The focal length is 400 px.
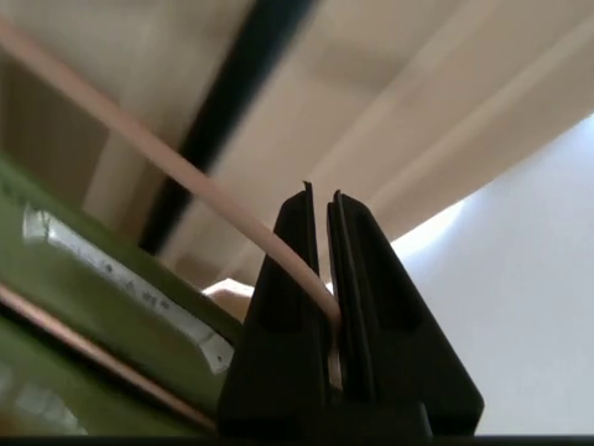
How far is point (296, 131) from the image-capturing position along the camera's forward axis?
0.61 m

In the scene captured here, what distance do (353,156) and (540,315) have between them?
0.48 m

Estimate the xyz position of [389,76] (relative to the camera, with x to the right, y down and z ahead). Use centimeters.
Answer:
(12.5, -19.9, 54.9)

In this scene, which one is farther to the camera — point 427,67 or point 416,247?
point 416,247

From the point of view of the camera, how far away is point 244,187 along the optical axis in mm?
712

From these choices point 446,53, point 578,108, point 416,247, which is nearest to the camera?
point 446,53

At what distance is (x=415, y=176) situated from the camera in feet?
2.75

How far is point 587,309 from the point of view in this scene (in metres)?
0.73

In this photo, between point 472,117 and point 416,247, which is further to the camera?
point 416,247

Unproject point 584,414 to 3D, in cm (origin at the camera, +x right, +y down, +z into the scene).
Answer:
(51.0, 33.9, 71.6)

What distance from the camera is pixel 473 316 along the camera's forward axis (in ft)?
2.95

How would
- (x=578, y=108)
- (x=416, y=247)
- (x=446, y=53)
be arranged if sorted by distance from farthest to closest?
(x=416, y=247) → (x=578, y=108) → (x=446, y=53)

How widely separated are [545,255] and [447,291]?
0.23 m

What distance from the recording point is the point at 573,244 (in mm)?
754

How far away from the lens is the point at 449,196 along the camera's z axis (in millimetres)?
930

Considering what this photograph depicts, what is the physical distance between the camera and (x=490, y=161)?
0.83m

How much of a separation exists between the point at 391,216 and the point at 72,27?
2.534ft

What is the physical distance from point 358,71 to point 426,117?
19.5cm

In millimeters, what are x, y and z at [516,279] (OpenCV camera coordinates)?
(451, 116, 832)

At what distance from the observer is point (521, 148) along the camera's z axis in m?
0.80

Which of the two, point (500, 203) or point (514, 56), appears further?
point (500, 203)

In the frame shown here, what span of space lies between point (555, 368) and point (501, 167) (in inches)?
15.88

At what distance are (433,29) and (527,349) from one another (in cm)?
64.8
